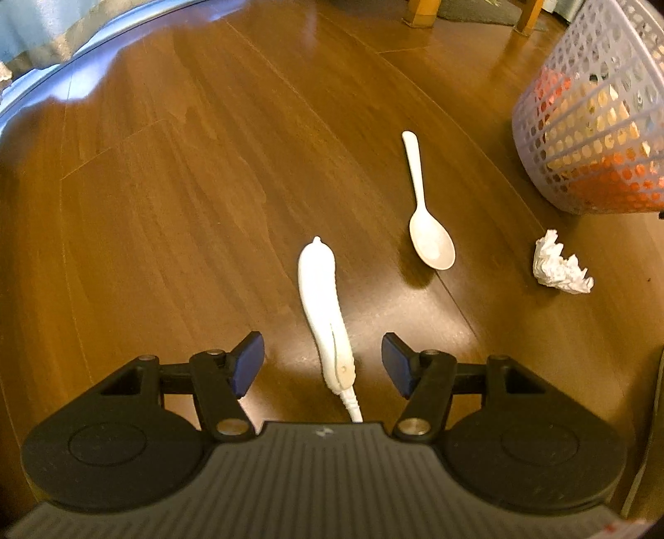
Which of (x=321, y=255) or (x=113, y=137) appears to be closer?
(x=321, y=255)

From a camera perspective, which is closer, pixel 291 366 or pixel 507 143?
pixel 291 366

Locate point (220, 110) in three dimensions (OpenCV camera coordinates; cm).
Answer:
(-10.7, -15.9, 28.1)

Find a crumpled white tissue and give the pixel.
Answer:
[557,267]

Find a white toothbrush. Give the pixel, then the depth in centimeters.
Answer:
(319, 290), 21.1 centimeters

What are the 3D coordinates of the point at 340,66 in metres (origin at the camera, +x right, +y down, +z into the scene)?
(0.021, -0.238, 0.320)

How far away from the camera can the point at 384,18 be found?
1.295 feet

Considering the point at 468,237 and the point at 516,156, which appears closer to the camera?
the point at 468,237

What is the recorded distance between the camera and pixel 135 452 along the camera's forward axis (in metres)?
0.045

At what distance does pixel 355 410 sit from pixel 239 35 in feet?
1.568

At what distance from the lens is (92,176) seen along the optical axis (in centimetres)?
24.6

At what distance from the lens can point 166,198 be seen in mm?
239

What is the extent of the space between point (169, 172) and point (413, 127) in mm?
244

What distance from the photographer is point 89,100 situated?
0.293 m

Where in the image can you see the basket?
(589, 124)

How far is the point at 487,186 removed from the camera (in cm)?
26.7

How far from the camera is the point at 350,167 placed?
0.260 m

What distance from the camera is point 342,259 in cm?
22.9

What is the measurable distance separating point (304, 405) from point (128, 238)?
194 mm

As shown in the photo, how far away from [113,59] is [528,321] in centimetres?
65.6

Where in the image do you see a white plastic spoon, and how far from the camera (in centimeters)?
[429, 240], 23.3 centimeters
